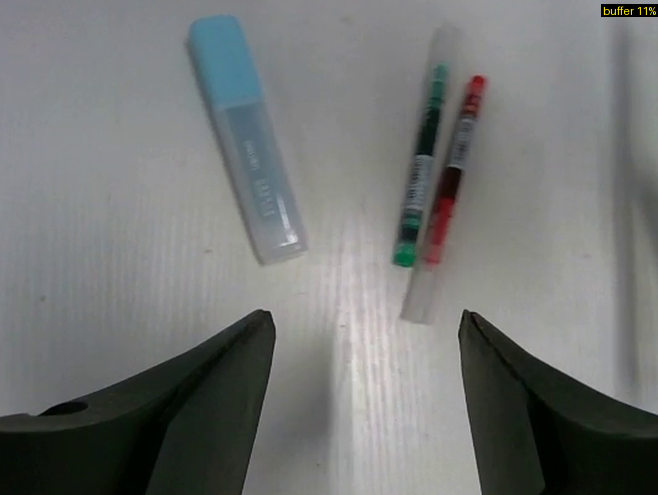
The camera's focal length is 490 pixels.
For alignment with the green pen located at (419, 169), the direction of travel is right.
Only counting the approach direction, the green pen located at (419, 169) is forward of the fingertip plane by 118 mm.
